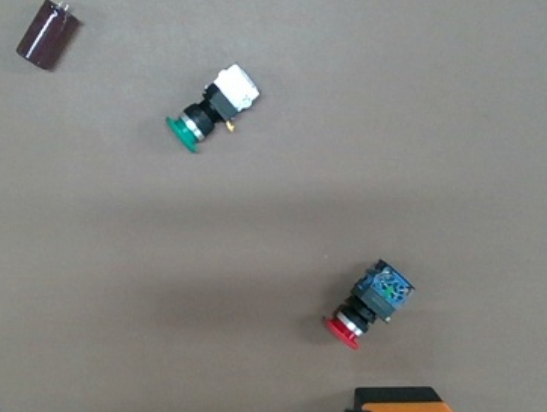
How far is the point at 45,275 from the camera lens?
51.9cm

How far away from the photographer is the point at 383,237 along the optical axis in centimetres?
54.3

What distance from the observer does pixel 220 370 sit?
1.809ft

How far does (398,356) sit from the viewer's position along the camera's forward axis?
56.5 centimetres

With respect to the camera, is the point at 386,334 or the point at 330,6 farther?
the point at 386,334

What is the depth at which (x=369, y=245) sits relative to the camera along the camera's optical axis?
1.783ft

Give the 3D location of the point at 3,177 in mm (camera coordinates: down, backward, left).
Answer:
(-26, -500, 241)

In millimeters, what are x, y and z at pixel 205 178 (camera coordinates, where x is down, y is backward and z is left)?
(-24, -518, 61)

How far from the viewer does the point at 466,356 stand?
1.875 feet

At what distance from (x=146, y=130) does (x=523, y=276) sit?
371 mm

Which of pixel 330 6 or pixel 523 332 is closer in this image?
pixel 330 6

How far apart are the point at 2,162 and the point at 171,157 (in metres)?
0.151

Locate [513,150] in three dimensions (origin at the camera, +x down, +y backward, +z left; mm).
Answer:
(-49, -541, -211)

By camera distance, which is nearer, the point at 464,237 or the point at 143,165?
the point at 143,165

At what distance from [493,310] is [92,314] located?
0.375 meters

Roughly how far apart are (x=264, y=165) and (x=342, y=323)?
15.7 cm

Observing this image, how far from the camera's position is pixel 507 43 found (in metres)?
0.523

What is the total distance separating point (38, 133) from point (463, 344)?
17.24 inches

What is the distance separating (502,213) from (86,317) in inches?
15.49

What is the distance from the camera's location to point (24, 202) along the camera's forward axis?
1.659ft

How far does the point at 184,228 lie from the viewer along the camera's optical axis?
0.524 meters
